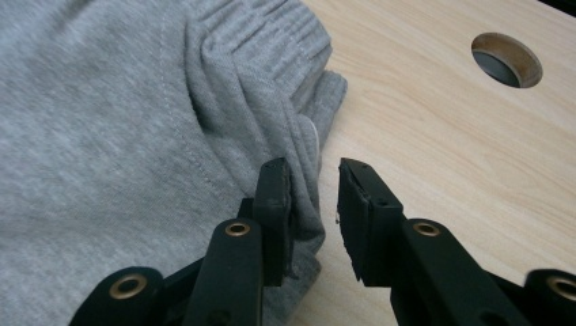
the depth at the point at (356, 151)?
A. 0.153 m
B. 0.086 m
A
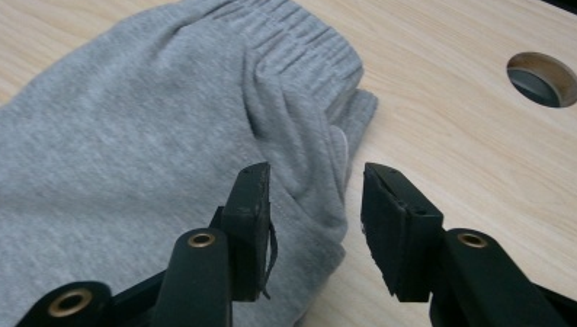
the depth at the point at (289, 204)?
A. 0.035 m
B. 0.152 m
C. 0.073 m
B
